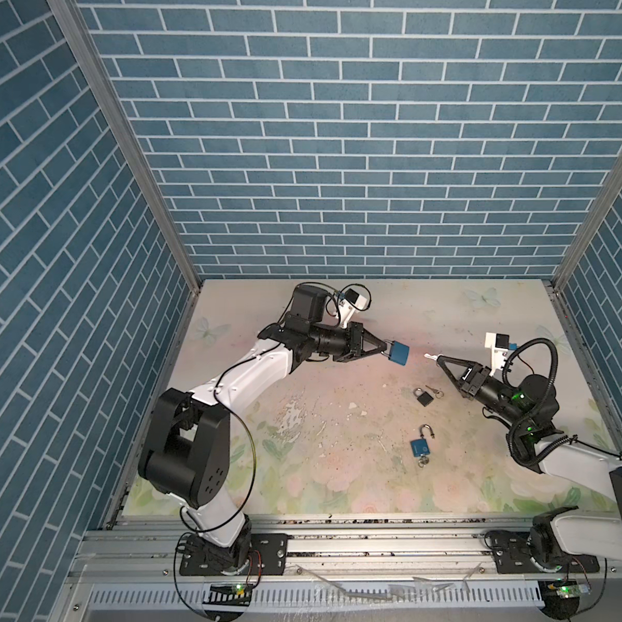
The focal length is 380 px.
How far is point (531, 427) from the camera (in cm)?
68.2
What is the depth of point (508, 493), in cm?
83.8
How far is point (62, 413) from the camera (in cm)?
71.7
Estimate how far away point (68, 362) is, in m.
0.730
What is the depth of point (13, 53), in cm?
61.4
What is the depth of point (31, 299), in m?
0.645
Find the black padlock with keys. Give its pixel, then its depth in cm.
(425, 397), 97.6 cm
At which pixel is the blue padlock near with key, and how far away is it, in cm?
(420, 447), 88.3 cm
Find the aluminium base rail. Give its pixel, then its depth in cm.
(341, 569), 74.6 cm
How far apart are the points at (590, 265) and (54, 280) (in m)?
1.305
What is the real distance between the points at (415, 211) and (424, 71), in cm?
34.3
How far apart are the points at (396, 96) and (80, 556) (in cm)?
115.1
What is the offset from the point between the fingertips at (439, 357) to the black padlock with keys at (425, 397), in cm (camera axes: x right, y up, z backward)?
0.0, -12.1, -17.8
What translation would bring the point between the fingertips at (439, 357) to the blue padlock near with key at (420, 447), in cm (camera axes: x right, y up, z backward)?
-2.7, -21.7, -8.5
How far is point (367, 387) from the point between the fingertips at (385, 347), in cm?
22.4
